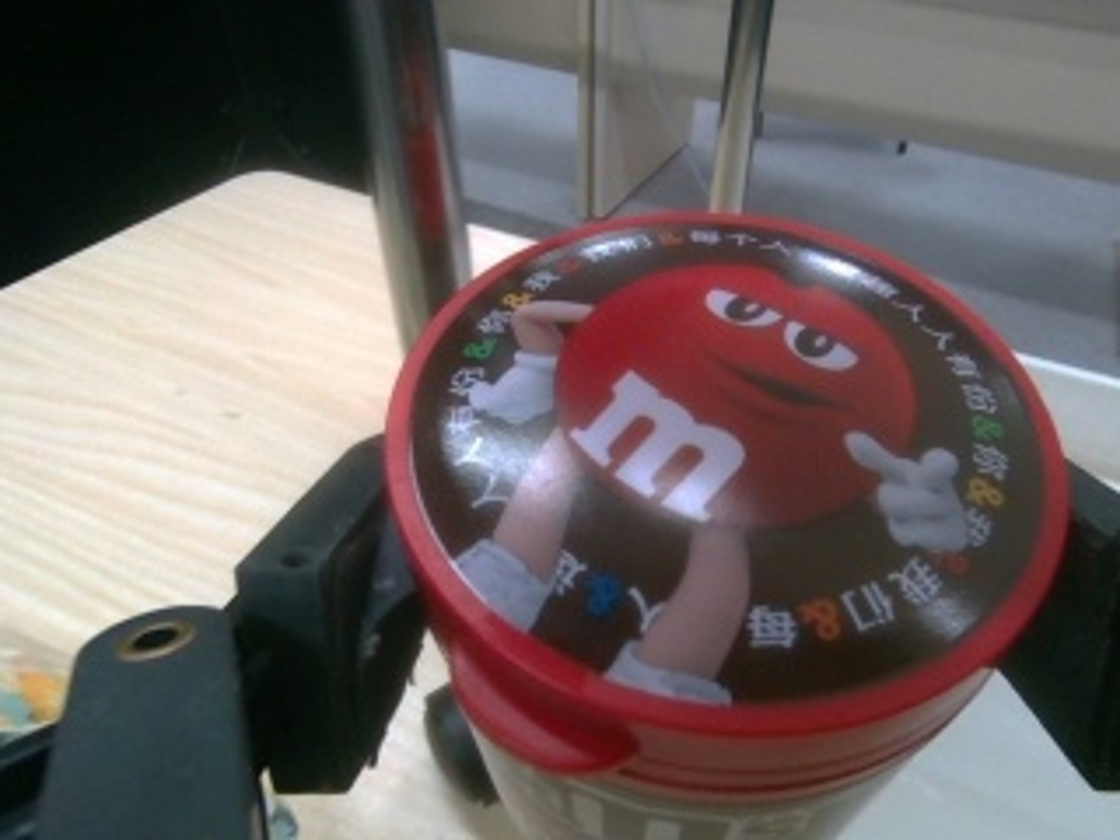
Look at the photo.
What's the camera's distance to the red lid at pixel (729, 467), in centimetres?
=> roughly 7.2 centimetres
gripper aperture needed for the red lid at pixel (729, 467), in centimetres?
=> roughly 6.4 centimetres
